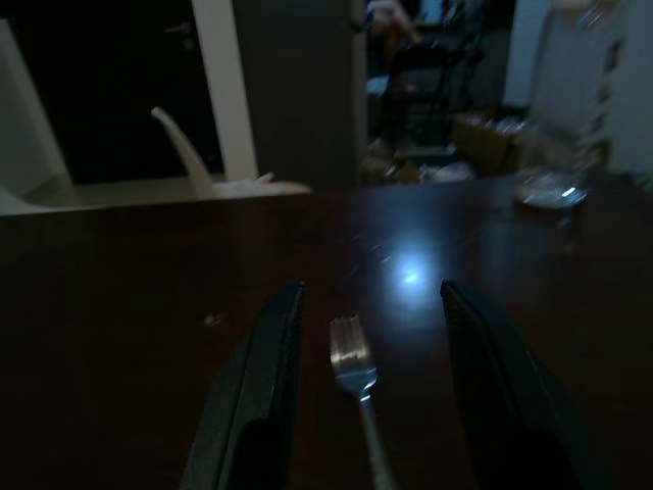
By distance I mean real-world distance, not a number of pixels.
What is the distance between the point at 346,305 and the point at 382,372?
7.3 cm

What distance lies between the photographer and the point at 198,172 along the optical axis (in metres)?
0.954

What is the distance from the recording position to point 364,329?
294mm

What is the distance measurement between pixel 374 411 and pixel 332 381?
33 mm

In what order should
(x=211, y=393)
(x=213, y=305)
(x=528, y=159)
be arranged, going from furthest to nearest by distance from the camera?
1. (x=528, y=159)
2. (x=213, y=305)
3. (x=211, y=393)

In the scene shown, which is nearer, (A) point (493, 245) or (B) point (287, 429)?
(B) point (287, 429)

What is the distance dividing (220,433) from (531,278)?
328mm

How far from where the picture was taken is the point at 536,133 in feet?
1.468

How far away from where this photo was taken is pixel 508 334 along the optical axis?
8.1 centimetres

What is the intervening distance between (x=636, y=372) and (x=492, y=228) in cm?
18.9

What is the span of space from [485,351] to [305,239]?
35.0 centimetres

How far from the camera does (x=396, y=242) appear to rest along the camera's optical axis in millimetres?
402

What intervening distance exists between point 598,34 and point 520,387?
16.09 inches

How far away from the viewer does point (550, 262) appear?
1.162 ft

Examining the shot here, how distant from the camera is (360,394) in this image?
0.795 ft

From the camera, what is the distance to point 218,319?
1.059ft

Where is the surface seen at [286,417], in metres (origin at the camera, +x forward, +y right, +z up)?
(0.076, -0.008, -0.032)

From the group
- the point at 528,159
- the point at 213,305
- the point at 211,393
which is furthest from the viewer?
the point at 528,159

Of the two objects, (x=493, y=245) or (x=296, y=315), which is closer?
(x=296, y=315)

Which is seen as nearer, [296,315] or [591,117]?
[296,315]

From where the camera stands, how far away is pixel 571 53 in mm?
387

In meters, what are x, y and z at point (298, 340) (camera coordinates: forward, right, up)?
(0.097, -0.007, -0.024)

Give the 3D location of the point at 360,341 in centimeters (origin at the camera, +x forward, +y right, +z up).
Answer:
(26.9, 2.1, -6.6)
